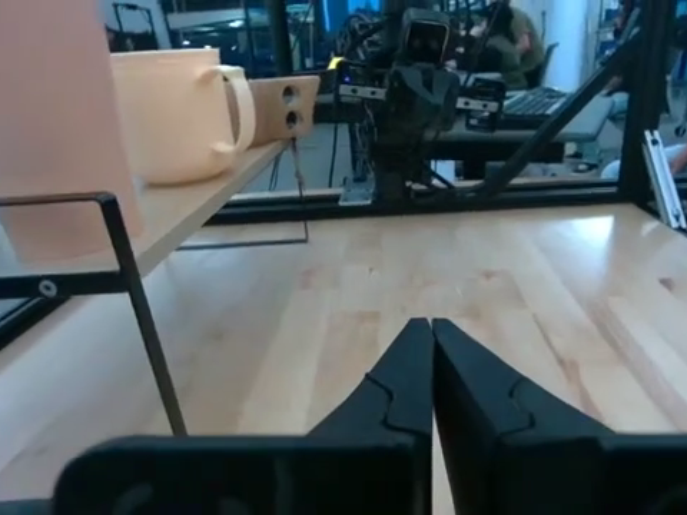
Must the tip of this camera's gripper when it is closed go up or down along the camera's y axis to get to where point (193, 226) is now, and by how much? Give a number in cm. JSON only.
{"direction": "up", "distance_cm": 3.9}

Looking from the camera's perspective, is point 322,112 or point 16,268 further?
point 322,112

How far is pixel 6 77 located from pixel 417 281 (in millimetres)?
381

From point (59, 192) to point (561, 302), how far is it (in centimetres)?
39.7

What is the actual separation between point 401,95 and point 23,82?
1.116 ft

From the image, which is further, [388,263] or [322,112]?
[322,112]

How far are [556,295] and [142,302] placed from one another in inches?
14.45

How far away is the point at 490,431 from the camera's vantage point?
62 millimetres

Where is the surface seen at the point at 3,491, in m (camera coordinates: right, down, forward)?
(-0.205, 0.142, 0.299)

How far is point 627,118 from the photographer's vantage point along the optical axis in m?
0.63

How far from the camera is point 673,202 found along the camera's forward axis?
57.3 centimetres

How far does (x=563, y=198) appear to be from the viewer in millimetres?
674

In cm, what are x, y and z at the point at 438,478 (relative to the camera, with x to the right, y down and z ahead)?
(5.5, 12.8, 26.2)

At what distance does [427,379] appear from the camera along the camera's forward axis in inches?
2.88

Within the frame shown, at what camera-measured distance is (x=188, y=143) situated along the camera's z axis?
0.34 meters

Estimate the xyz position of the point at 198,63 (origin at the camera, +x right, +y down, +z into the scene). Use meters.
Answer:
(-0.099, -0.134, 0.330)

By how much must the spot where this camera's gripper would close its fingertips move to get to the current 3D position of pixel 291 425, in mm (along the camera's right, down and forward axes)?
(-56, 94, 211)

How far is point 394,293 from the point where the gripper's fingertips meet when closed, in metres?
0.37

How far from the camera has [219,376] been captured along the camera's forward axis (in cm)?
38.0

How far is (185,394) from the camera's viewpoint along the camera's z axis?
1.202ft

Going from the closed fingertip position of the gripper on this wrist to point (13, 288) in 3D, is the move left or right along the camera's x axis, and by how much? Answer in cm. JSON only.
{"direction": "left", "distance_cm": 16.8}

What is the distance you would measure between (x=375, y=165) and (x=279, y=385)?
424 millimetres

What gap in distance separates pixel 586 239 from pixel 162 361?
50.9cm

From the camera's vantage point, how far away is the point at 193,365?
400 mm

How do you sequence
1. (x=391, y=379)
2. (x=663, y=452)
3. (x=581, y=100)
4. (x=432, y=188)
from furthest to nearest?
(x=432, y=188) → (x=581, y=100) → (x=391, y=379) → (x=663, y=452)

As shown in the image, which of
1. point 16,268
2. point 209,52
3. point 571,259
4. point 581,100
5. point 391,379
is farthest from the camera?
point 581,100
